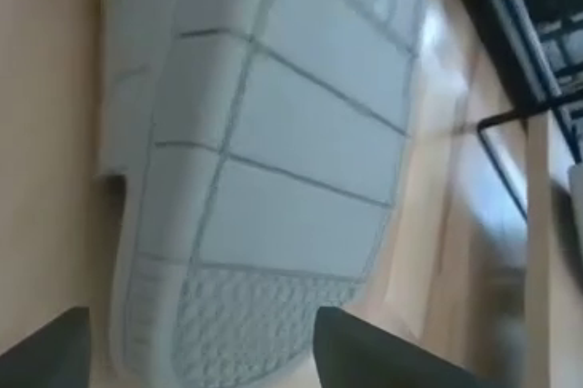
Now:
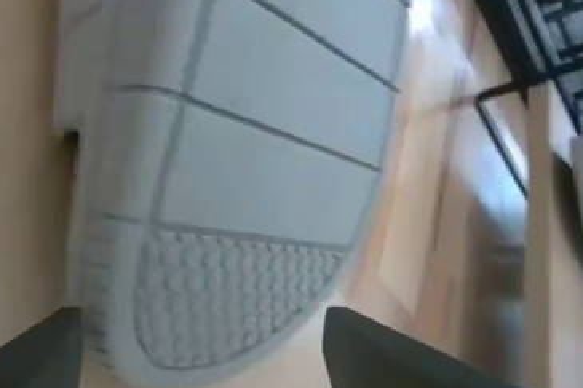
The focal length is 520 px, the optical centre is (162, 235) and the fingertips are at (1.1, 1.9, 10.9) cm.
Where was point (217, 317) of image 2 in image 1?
[242, 344]
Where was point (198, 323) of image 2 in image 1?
[227, 349]
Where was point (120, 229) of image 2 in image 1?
[166, 269]
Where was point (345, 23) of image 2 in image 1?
[362, 77]
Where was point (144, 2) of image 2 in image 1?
[190, 68]
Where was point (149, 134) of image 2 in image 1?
[192, 186]
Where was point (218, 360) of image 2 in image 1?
[241, 382]
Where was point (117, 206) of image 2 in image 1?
[163, 249]
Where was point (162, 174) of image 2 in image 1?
[202, 221]
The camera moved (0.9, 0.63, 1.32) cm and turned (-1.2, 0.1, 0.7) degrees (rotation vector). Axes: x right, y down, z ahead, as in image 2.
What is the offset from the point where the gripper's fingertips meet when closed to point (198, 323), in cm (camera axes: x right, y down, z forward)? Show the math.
In image 1: (227, 349)
Lens distortion: small
With the camera's turn undone = (227, 349) rotated by (1.2, -0.1, -0.7) degrees = (227, 337)
Parallax in x = 227 - 198 = 29 px
Pixels from centre = 227 - 162 = 65 px
Depth = (focal length * move right - pixels from centre * move ahead) / parallax = (520 * 0.9 - 65 * 1.32) / 29 = (468 - 85.8) / 29 = 382.2 / 29 = 13.2 cm
Right of the camera = (x - centre x) * depth / focal length = (198 - 162) * 13.2 / 520 = 0.9 cm
Down from the camera = (y - centre y) * depth / focal length = (323 - 235) * 13.2 / 520 = 2.2 cm
From the fingertips = (right, down, depth) - fingertips = (0.9, 2.2, 13.2) - (1.1, 1.9, 10.9) = (-0.2, 0.3, 2.3) cm
Would closing now pinch that exact spot? no
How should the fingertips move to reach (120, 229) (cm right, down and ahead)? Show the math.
In image 1: (166, 269)
Lens distortion: small
With the camera's turn undone = (166, 269) rotated by (1.2, -0.1, -0.7) degrees = (165, 258)
Parallax in x = 165 - 120 = 45 px
Pixels from centre = 165 - 162 = 3 px
Depth = (focal length * move right - pixels from centre * move ahead) / parallax = (520 * 0.9 - 3 * 1.32) / 45 = (468 - 3.96) / 45 = 464.04 / 45 = 10.3 cm
Right of the camera = (x - centre x) * depth / focal length = (120 - 162) * 10.3 / 520 = -0.8 cm
Down from the camera = (y - centre y) * depth / focal length = (229 - 235) * 10.3 / 520 = -0.1 cm
From the fingertips = (right, down, depth) - fingertips = (-0.8, -0.1, 10.3) - (1.1, 1.9, 10.9) = (-1.9, -2.0, -0.6) cm
Would closing now pinch that exact spot? no
